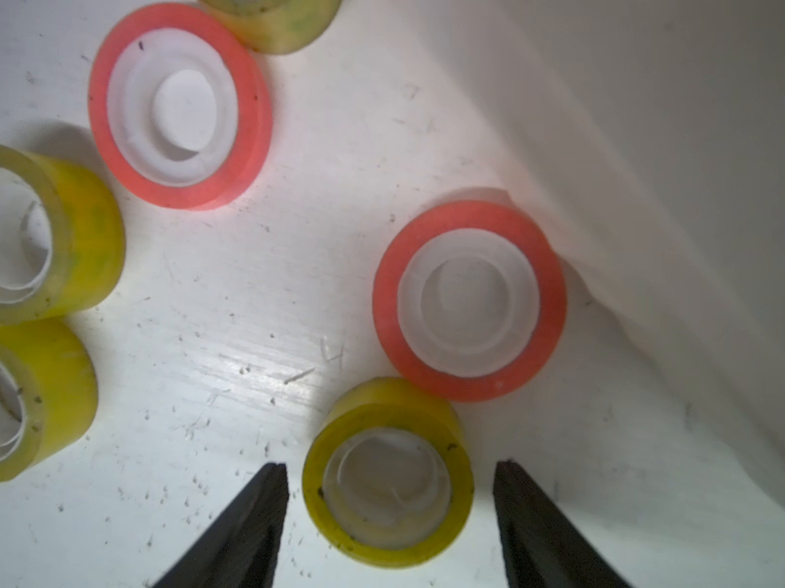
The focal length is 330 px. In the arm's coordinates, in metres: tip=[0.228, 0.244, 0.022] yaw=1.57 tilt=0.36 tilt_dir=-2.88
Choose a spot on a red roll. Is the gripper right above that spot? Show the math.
Red roll: at (470, 300)
Spot straight below the gripper: (393, 448)
Offset right in the picture ≈ 0.023 m
Offset up in the picture ≈ 0.048 m
Picture right, in the arm's axes = (cos(yaw), sin(yaw)) = (cos(1.57), sin(1.57)) = (0.001, 1.000)
Picture up, in the arm's axes = (-sin(yaw), cos(yaw)) = (-1.000, 0.001)
Move = offset right · picture right + offset up · picture up = 0.023 · (0.001, 1.000) + 0.048 · (-1.000, 0.001) = (-0.048, 0.023) m
New position = tip + move = (0.228, 0.244) + (-0.048, 0.023) = (0.180, 0.267) m
Length of the move = √((-0.048)² + 0.023²) = 0.053 m
Lined up (within 0.02 m)? 0.053 ≥ 0.02, so no
